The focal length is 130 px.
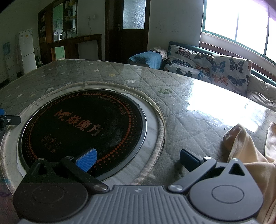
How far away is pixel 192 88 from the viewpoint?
32.4 cm

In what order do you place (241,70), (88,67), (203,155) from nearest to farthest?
(203,155), (88,67), (241,70)

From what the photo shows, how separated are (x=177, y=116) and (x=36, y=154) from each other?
0.238m

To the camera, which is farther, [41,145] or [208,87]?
[208,87]

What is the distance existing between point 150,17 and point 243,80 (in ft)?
5.266

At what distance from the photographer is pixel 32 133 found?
167 millimetres

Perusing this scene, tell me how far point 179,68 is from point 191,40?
0.599 m

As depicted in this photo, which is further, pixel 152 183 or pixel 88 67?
pixel 88 67

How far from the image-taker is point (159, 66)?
1401mm

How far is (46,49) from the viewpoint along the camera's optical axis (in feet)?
9.903

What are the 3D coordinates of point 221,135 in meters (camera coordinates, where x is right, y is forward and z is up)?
(0.141, 0.182, -0.028)

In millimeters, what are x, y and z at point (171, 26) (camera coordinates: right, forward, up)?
(484, 1477, 1354)

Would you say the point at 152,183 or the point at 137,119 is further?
the point at 137,119

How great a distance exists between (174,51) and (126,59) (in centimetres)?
113.6

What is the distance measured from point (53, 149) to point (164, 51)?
1.710 meters

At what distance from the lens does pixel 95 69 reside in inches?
16.31

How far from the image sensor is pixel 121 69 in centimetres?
41.3

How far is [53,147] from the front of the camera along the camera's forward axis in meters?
0.152

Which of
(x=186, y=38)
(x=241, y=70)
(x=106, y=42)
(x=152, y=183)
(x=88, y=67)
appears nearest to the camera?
(x=152, y=183)

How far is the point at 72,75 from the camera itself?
1.211ft

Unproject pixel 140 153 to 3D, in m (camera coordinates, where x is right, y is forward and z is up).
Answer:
(0.003, 0.158, -0.044)

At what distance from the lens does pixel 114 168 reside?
139 millimetres

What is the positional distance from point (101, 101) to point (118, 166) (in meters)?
0.150
